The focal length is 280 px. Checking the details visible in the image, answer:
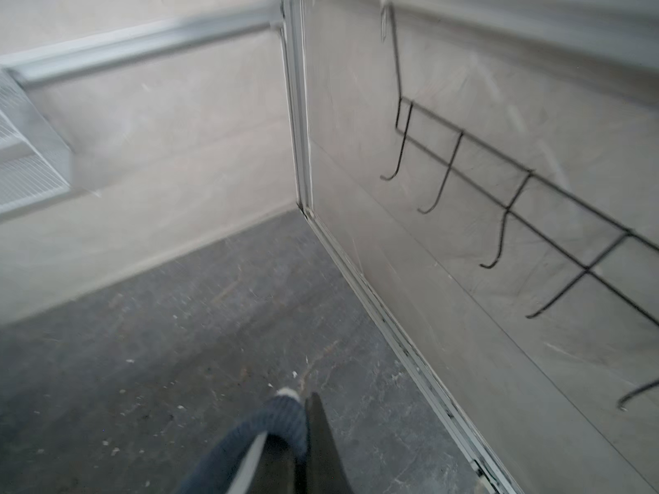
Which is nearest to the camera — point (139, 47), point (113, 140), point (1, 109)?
point (1, 109)

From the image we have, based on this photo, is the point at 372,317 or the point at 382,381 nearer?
the point at 382,381

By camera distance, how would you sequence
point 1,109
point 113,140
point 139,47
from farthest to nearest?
point 113,140
point 139,47
point 1,109

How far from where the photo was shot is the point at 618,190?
224 millimetres

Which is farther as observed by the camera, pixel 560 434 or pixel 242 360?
pixel 242 360

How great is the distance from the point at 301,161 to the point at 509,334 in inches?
21.32

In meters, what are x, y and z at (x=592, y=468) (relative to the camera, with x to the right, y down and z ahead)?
(0.284, 0.226, 0.333)

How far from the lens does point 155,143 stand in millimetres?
515

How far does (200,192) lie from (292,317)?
0.346 meters

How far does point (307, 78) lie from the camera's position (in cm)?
56.2

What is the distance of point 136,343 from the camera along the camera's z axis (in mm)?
530

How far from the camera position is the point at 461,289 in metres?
0.412

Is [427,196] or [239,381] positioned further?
[239,381]

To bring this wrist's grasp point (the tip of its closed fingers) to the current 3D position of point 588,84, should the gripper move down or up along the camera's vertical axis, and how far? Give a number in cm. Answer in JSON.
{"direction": "up", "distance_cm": 15.8}

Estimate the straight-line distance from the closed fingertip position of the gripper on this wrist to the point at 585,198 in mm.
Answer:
274

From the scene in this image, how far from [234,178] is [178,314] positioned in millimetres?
317

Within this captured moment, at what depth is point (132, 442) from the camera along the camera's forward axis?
16.87 inches

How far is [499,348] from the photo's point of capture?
38.7 centimetres

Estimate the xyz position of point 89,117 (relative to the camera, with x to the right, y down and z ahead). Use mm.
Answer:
(-413, -209, 437)

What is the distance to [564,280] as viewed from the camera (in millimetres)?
282

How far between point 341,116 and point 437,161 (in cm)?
22.8

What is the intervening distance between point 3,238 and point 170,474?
0.519 m

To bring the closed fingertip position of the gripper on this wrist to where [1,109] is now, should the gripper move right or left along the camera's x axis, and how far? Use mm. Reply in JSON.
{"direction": "left", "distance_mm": 376}

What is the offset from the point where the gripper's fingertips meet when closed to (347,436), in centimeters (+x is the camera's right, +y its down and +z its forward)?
(3.7, 23.4, 35.3)

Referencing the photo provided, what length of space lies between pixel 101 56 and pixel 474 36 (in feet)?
1.645

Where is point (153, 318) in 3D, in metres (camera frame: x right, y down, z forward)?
(-0.384, 0.144, 0.565)

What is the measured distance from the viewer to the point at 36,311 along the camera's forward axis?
56.7 centimetres
